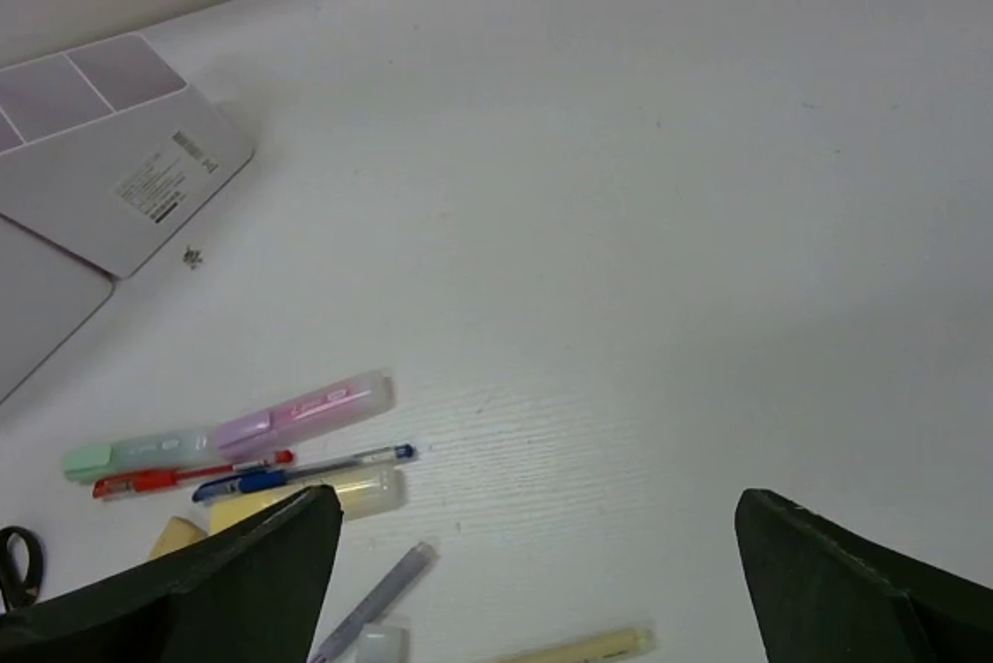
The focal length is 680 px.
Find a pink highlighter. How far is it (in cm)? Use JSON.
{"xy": [358, 398], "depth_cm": 40.3}
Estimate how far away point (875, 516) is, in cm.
31.5
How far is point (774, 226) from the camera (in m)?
0.376
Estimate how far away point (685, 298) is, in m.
0.377
